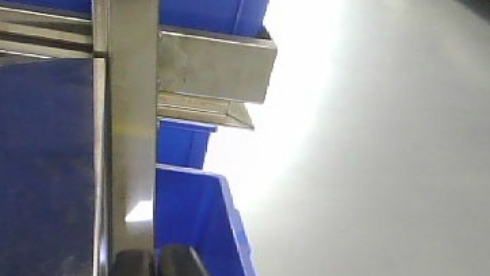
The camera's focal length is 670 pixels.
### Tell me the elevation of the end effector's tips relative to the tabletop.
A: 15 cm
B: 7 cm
A

